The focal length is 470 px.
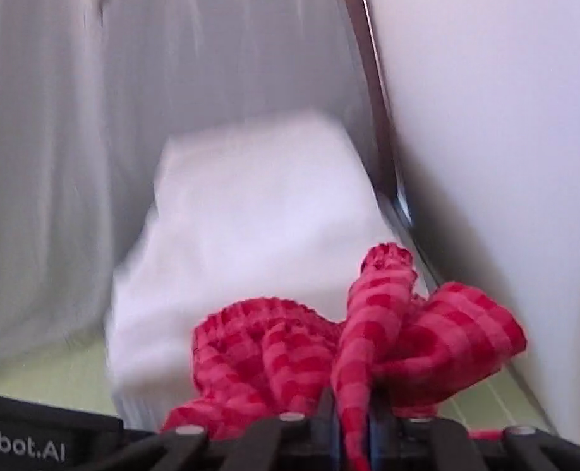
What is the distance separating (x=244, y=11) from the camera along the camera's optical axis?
0.485 m

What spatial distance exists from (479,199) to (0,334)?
2.389 ft

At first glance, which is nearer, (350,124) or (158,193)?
(158,193)

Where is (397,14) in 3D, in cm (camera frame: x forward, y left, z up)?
(41.5, -9.8, 22.0)

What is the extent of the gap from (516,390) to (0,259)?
0.684m

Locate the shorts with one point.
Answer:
[462,344]

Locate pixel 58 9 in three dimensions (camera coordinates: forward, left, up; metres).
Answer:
(0.468, 0.287, 0.275)

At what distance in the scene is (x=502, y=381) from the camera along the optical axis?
0.379 meters

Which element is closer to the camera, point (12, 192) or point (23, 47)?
point (23, 47)

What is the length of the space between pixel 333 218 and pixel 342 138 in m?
0.157

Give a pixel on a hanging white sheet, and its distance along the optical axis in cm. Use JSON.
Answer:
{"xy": [62, 96], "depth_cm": 51.6}

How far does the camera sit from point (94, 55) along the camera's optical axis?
0.491m

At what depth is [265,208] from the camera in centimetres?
38.8

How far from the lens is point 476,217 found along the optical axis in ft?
1.266

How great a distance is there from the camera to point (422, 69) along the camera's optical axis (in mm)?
405

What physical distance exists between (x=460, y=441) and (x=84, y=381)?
0.634 meters

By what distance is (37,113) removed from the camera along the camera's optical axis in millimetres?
519

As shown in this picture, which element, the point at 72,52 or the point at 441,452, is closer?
the point at 441,452

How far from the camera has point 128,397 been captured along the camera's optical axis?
0.283 m
